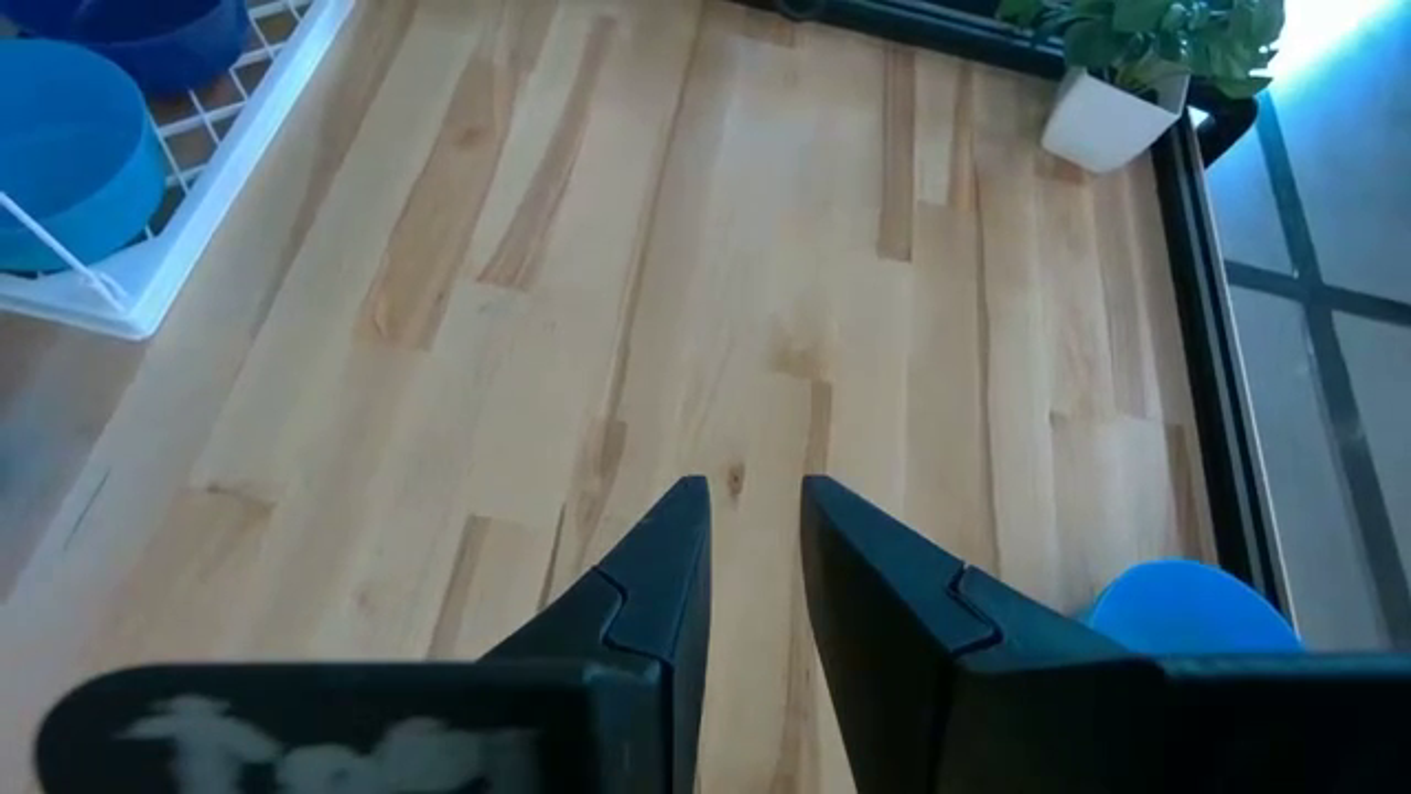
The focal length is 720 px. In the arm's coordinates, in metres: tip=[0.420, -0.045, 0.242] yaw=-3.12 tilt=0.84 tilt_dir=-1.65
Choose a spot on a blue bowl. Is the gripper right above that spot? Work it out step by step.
Blue bowl: pixel (80, 151)
Where the gripper would land: (663, 683)
Error right in the image ≈ -0.287 m
Error up in the image ≈ 0.223 m
Image right, in the arm's axes = (cos(yaw), sin(yaw)) = (cos(-3.12), sin(-3.12)) = (-1.000, -0.022)
Image up, in the arm's axes = (-sin(yaw), cos(yaw)) = (0.022, -1.000)
Move = error right × image right + error up × image up = -0.287 × (-1.000, -0.022) + 0.223 × (0.022, -1.000) = (0.292, -0.217) m
Goal = tip + move = (0.420, -0.045) + (0.292, -0.217) = (0.712, -0.262) m
Length of the move = √(0.292² + (-0.217)²) = 0.364 m
Lined up (within 0.02 m)? 0.364 ≥ 0.02, so no
